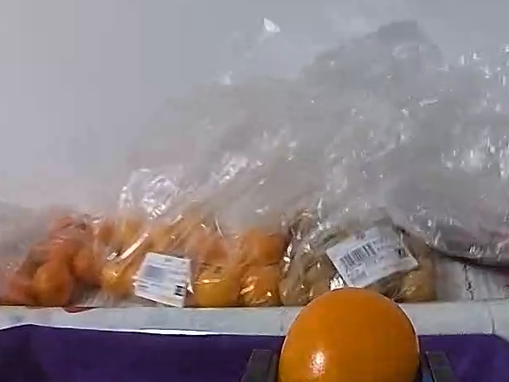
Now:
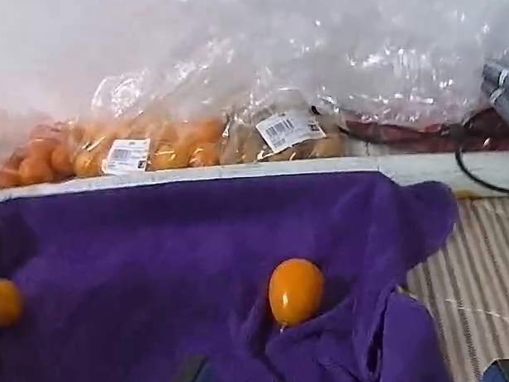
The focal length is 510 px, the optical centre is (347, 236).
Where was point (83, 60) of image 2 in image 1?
[112, 146]
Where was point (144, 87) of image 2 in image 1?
[183, 184]
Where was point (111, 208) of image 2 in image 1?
[143, 355]
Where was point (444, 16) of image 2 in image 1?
out of view
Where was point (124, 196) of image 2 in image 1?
[158, 343]
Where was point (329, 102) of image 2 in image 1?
[424, 224]
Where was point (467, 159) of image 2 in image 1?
out of view
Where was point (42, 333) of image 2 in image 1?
out of view
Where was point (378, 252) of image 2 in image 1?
out of view
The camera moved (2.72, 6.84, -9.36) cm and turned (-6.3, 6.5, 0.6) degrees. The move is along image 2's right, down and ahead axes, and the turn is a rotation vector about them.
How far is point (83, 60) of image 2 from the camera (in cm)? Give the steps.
Same point in image 1: (112, 146)
Lens distortion: too large to triangulate
Estimated depth ~ 48.3 cm
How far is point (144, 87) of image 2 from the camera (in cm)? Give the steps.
Same point in image 1: (183, 184)
Lens distortion: too large to triangulate
Estimated depth ~ 47.6 cm
